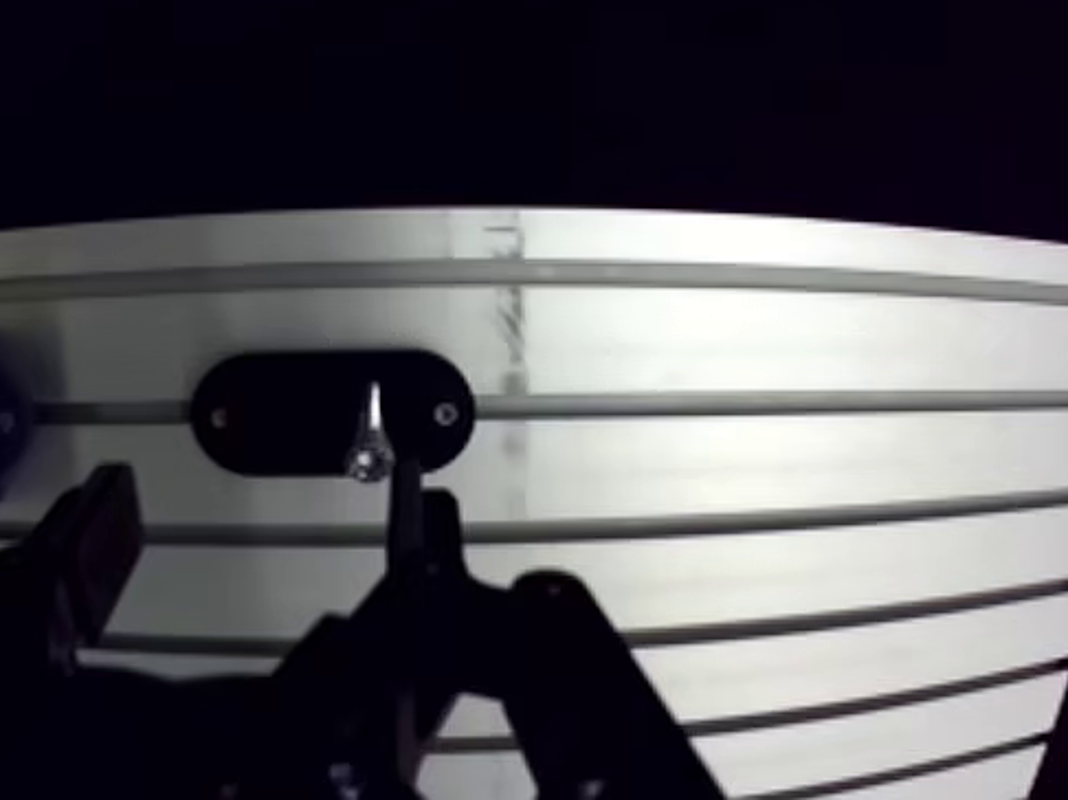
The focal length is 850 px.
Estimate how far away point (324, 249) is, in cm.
30.2
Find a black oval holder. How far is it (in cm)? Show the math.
Location: (277, 405)
Endpoints: (192, 413), (473, 413)
Size in pixels = 473 − 192 = 281 px
Physical size ≈ 10.3 cm
Depth = focal length × physical size / size in pixels = 850 × 10.3 / 281 = 31.2 cm
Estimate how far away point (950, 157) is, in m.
0.295
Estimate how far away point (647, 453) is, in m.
0.319
